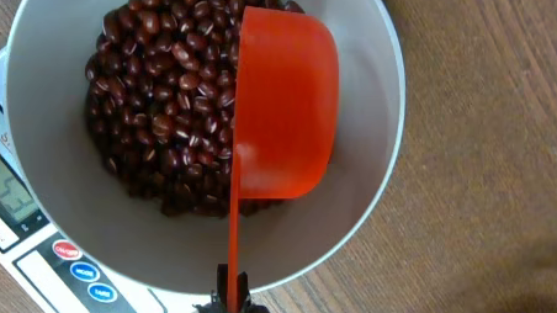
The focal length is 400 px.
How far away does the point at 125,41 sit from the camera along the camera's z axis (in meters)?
0.146

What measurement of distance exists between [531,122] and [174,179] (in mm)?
188

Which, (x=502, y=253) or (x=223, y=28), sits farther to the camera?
(x=502, y=253)

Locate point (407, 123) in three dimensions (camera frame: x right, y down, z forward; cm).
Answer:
(6.6, -1.7, 21.6)

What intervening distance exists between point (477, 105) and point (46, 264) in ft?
0.781

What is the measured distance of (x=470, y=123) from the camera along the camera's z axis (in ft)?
0.717

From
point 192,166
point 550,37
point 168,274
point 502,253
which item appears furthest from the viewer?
point 502,253

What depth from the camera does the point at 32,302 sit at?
0.215 metres

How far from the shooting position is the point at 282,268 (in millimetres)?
136

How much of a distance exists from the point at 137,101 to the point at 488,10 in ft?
0.570

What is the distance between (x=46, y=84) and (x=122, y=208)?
0.174 ft

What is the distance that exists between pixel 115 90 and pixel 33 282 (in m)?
0.124

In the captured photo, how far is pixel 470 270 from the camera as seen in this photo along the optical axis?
23.7cm

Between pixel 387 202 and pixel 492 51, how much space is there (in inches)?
3.62

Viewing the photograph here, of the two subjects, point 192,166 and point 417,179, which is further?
point 417,179

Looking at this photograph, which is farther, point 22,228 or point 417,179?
point 417,179

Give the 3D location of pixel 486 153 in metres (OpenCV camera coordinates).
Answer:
(0.110, -0.001, 0.223)

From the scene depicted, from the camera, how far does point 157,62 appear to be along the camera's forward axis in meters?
0.147

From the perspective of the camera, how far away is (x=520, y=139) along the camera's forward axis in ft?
0.733

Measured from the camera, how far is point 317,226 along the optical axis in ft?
0.474

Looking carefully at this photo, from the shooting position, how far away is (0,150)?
0.178m

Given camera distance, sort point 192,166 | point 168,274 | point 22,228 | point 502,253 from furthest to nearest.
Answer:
1. point 502,253
2. point 22,228
3. point 192,166
4. point 168,274

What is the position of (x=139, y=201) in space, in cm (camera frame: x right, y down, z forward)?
(-5.7, 1.8, 15.9)
